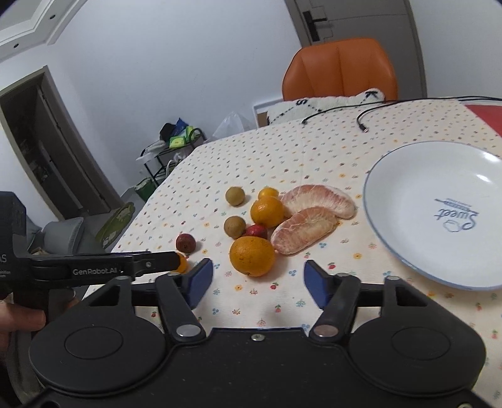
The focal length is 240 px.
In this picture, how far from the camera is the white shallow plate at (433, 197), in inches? about 8.2 in
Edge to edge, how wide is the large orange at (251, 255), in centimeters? about 4.3 cm
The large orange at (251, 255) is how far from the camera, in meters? about 0.209 m
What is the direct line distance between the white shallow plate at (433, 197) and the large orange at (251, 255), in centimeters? about 20.7 cm
